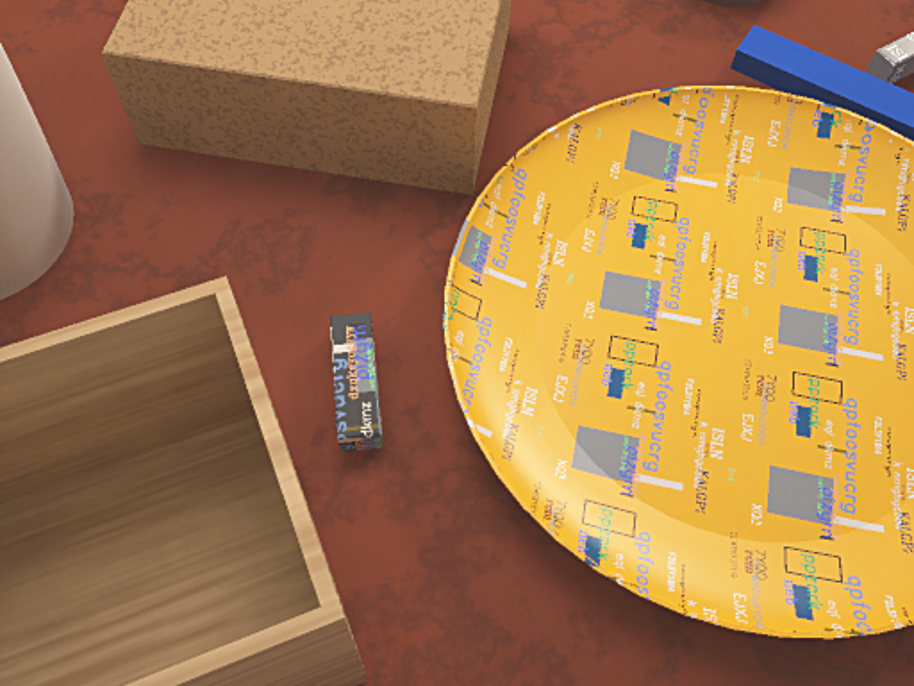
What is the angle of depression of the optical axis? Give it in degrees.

about 61 degrees

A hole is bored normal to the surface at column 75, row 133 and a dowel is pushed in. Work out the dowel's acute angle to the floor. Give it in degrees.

about 90 degrees

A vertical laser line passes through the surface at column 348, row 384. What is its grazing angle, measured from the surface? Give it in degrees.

about 90 degrees

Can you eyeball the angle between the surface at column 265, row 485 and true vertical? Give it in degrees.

about 90 degrees

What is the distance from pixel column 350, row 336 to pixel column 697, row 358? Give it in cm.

about 13.4 centimetres

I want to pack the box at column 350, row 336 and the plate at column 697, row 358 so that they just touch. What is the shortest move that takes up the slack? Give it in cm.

about 2.8 centimetres

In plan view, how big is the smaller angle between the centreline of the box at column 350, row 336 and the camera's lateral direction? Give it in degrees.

about 83 degrees

